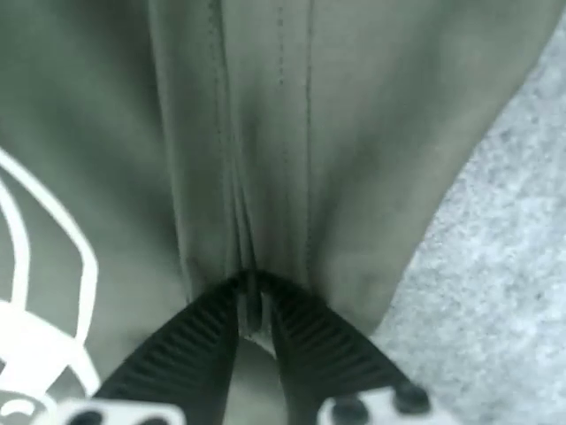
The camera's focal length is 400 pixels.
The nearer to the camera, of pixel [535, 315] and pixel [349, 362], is pixel [349, 362].
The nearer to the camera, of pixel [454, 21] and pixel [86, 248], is pixel [454, 21].
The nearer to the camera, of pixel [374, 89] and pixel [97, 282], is pixel [374, 89].
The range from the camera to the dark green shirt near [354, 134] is 0.106 m.
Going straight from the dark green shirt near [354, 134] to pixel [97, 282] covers 0.089 m.
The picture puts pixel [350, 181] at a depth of 0.111 m.
